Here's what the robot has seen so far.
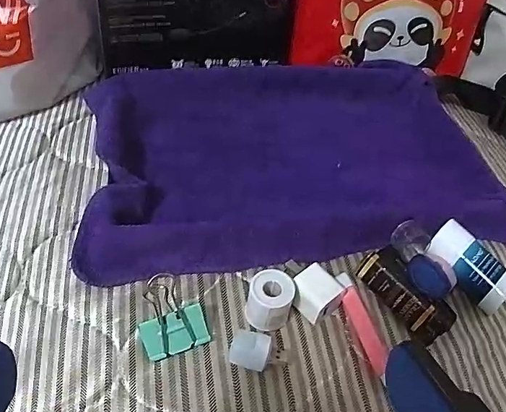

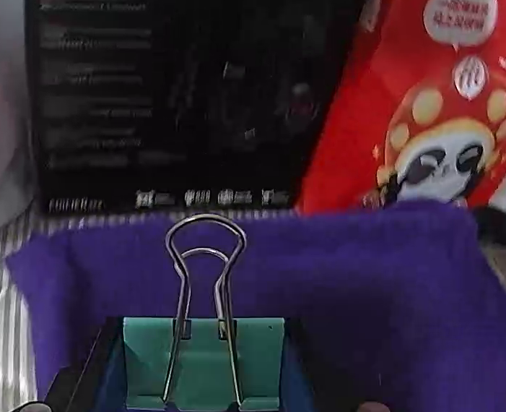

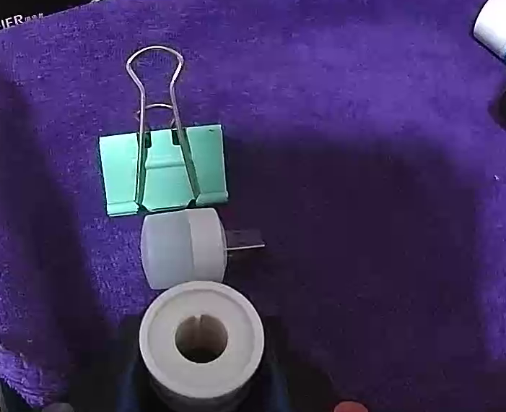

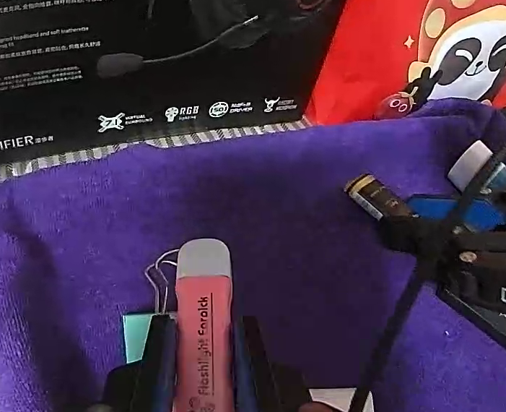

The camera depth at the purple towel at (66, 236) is 176 millimetres.
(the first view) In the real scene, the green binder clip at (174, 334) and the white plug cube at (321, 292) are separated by 96 millimetres, point to point.
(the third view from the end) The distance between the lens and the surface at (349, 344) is 289 millimetres.
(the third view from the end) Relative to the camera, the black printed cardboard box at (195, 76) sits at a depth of 266 millimetres.
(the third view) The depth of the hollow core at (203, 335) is 103 millimetres.
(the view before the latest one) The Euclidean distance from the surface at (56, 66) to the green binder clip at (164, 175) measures 70 millimetres.
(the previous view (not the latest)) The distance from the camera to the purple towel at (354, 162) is 170 millimetres.
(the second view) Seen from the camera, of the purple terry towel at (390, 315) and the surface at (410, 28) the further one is the purple terry towel at (390, 315).
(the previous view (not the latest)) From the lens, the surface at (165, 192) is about 143 millimetres away.
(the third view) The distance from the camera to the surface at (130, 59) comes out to 168 millimetres.
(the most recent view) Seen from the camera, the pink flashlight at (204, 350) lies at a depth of 112 millimetres.
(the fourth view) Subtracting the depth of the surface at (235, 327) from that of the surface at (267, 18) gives 96 millimetres.
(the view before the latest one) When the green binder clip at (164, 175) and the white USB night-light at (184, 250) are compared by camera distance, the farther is the green binder clip.
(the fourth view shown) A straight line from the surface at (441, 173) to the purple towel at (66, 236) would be 237 millimetres long.
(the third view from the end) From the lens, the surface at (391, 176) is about 350 millimetres away.
